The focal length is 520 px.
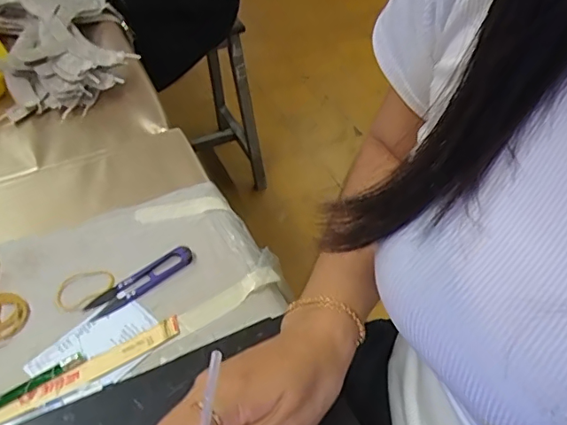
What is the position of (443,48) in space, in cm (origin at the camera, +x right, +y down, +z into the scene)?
(7.9, -8.2, 26.4)

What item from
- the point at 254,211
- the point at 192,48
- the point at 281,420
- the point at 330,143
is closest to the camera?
the point at 281,420

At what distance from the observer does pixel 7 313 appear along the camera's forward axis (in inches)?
17.00

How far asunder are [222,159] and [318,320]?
4.260 feet

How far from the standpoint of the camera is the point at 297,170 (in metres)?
1.732

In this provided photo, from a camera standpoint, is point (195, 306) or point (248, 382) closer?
point (248, 382)

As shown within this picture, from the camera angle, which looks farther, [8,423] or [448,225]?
[8,423]

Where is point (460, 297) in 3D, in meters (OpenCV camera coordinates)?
(0.077, 0.037, 0.227)

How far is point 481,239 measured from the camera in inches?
8.77

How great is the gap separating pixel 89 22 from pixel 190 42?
0.326 m

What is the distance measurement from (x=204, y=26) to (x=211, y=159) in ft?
1.670

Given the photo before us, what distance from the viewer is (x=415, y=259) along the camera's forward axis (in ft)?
0.800

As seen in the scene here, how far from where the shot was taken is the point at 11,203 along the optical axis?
21.07 inches

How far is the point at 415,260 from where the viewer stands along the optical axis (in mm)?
243

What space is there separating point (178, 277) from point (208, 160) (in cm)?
110.4

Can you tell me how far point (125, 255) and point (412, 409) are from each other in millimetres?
279

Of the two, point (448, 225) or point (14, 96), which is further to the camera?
point (14, 96)

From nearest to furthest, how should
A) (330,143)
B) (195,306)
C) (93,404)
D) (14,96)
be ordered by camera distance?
(93,404) < (195,306) < (14,96) < (330,143)

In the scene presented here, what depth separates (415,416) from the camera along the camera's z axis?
13.65 inches

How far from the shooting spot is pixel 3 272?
1.500 ft

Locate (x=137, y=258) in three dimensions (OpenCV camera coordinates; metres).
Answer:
(-0.132, 0.041, 0.470)

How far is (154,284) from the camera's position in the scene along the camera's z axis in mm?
453
